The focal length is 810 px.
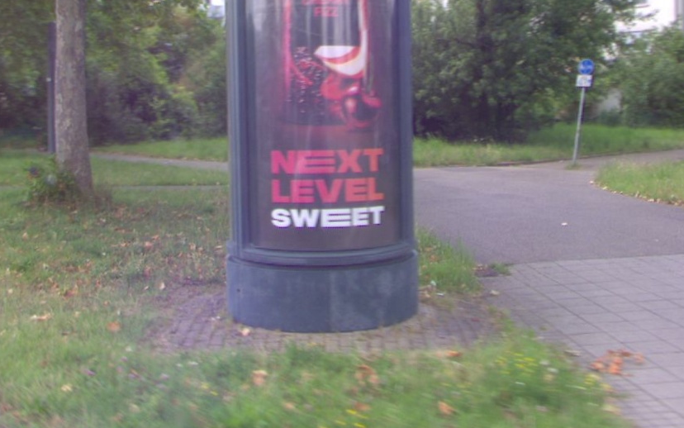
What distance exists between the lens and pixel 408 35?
6065 mm

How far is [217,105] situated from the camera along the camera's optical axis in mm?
35838

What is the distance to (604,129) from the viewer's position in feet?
114

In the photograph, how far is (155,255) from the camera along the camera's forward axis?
8864 millimetres

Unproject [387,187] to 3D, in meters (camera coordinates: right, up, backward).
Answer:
(0.33, 0.19, -5.98)

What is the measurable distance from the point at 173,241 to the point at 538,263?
164 inches

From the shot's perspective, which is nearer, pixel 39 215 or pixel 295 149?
pixel 295 149

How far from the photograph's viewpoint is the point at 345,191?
585 cm

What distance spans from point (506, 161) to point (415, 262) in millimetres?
18585

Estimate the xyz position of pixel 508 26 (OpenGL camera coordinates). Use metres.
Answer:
(5.65, 6.10, -27.31)

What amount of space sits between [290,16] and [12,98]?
5971 centimetres

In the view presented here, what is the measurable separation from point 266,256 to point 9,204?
320 inches

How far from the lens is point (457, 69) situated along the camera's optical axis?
1139 inches

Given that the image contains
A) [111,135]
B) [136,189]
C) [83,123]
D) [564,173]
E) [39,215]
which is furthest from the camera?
[111,135]

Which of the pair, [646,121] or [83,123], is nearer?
[83,123]

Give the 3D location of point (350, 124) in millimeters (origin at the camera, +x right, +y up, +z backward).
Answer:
(60, 617, -5799)

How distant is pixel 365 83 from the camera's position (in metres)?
5.79

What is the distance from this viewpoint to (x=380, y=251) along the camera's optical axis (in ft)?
19.4

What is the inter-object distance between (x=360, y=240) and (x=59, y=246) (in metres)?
4.74

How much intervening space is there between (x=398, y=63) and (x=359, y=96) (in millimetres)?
426

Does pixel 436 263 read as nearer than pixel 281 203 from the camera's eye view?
No

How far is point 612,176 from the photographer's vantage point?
17.6 m

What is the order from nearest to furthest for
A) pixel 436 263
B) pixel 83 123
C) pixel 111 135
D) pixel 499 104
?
1. pixel 436 263
2. pixel 83 123
3. pixel 499 104
4. pixel 111 135
